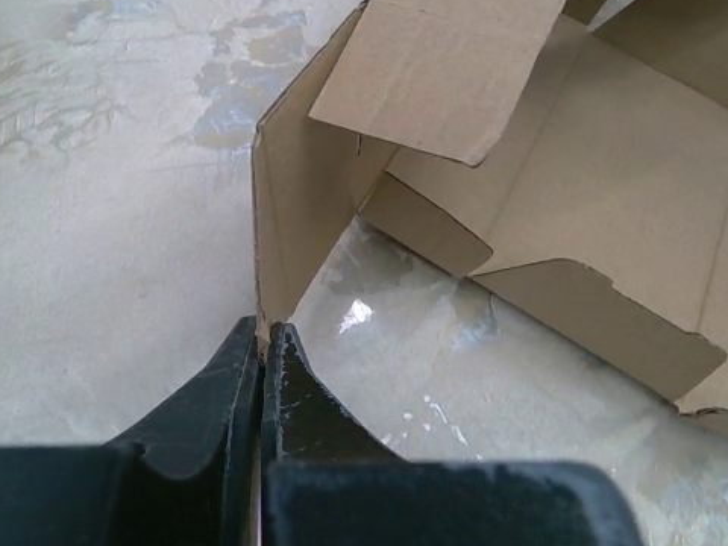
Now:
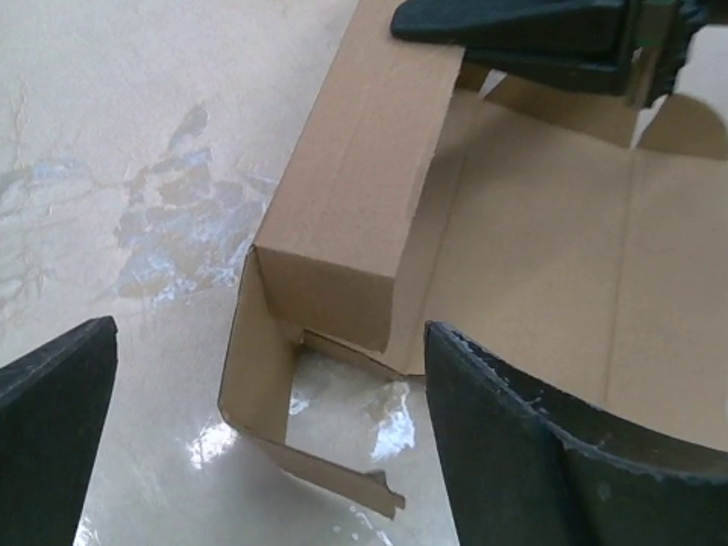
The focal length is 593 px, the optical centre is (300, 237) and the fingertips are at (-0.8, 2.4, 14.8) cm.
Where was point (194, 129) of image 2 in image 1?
out of view
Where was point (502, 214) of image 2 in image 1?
[604, 133]
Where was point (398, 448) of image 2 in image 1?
[479, 344]
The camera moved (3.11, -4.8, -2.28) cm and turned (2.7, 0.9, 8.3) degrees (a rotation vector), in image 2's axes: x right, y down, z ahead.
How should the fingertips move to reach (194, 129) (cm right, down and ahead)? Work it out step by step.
In image 1: out of view, so can't triangulate
Depth by eye ≈ 32.0 cm
Right of the camera = (x − centre x) × depth ÷ focal length = (194 − 300) × 32.0 ÷ 593 = -5.7 cm
Down from the camera = (y − centre y) × depth ÷ focal length = (129 − 237) × 32.0 ÷ 593 = -5.8 cm
From the fingertips = (right, down, depth) − fingertips = (-5.7, -5.8, 32.0) − (-0.8, 2.4, 14.8) = (-4.9, -8.2, 17.2) cm
If I closed now, would that point be between the fingertips? no
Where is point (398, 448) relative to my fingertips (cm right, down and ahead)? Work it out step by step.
In image 1: (479, 344)
Lens distortion: small
With the camera's turn undone = (479, 344) rotated by (-2.7, -0.9, -8.3) degrees = (486, 346)
Parallax in y = 346 − 448 = -102 px
Pixels from centre = 346 − 237 = 109 px
Depth = (focal length × move down − pixels from centre × move ahead) ÷ parallax = (593 × (-4.8) − 109 × (-2.28)) ÷ (-102) = (-2846.4 − (-248.52)) ÷ (-102) = -2597.88 ÷ (-102) = 25.5 cm
Right of the camera = (x − centre x) × depth ÷ focal length = (398 − 300) × 25.5 ÷ 593 = 4.2 cm
Down from the camera = (y − centre y) × depth ÷ focal length = (448 − 237) × 25.5 ÷ 593 = 9.1 cm
From the fingertips = (right, down, depth) − fingertips = (4.2, 9.1, 25.5) − (-0.8, 2.4, 14.8) = (5.0, 6.7, 10.7) cm
If I closed now, would that point be between the fingertips? no
